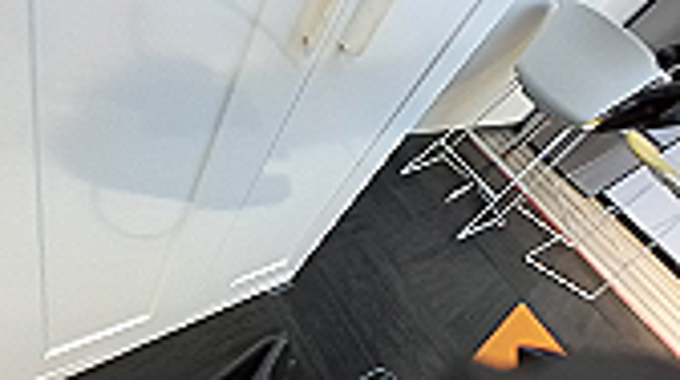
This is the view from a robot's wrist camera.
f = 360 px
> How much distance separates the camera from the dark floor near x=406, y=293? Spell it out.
Five feet
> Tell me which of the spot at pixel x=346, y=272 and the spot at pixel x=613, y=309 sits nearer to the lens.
The spot at pixel x=346, y=272
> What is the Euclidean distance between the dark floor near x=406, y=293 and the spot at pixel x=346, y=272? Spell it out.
One foot
